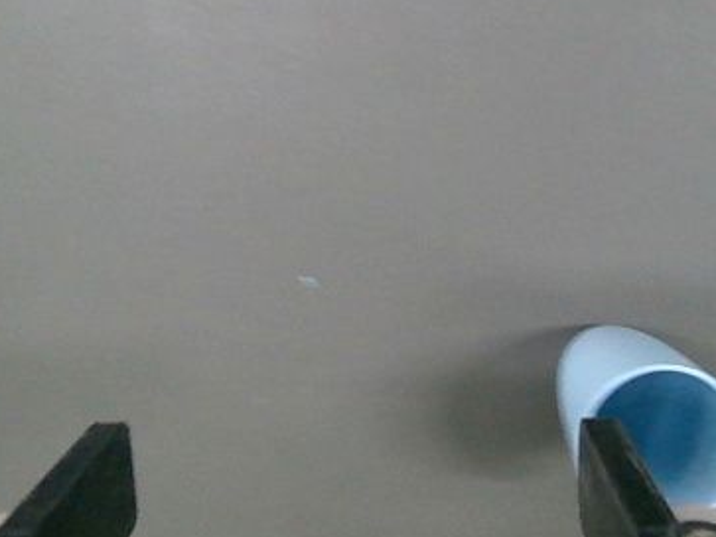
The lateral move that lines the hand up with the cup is 10.3 cm to the right.
